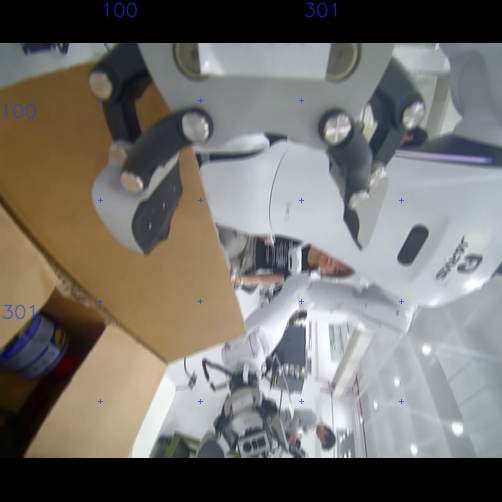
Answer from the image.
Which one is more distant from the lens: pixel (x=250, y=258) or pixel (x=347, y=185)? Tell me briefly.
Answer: Probably pixel (x=250, y=258).
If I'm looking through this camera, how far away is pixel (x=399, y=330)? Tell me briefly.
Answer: Estimated at 16.8 in.
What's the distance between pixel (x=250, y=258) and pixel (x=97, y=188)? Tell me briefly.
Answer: Looks like 43.8 in.
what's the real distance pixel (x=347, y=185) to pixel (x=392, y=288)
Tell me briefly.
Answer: Roughly 14.0 in.
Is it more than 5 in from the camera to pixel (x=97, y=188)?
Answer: No.
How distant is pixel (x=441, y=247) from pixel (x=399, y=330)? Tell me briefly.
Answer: Somewhere around 10.3 in.
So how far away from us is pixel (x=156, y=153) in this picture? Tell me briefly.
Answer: Close to 2.4 in.
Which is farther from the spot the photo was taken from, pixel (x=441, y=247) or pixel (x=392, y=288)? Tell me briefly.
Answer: Probably pixel (x=392, y=288).
